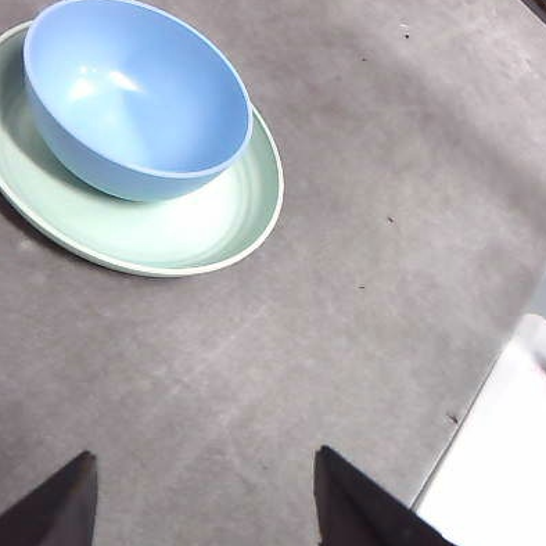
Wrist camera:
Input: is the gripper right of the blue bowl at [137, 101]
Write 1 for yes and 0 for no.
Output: 1
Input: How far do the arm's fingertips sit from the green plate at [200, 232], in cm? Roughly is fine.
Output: Distance is 29 cm.
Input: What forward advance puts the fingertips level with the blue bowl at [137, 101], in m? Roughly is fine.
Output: It's 0.34 m.
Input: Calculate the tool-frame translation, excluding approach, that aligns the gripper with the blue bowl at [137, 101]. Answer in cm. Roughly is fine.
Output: Shift 5 cm to the left and 6 cm up.
